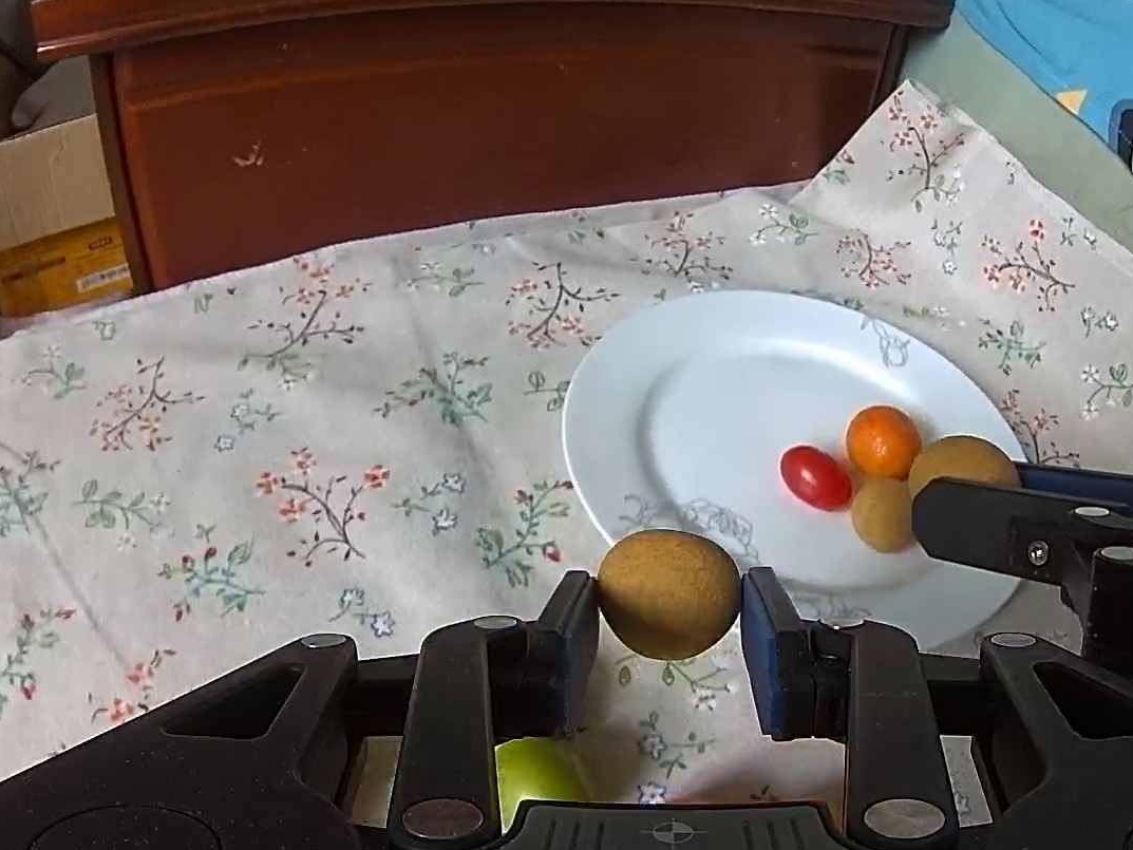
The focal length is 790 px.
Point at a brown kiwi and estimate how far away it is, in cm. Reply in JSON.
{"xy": [668, 593], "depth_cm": 14.4}
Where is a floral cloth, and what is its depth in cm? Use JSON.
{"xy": [199, 472], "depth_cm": 27.6}
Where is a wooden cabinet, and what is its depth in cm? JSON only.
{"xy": [483, 91], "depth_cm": 35.9}
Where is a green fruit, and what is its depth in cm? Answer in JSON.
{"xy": [540, 770], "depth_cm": 19.4}
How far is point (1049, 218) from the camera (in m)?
0.384
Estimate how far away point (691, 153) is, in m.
0.446
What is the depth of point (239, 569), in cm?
24.9
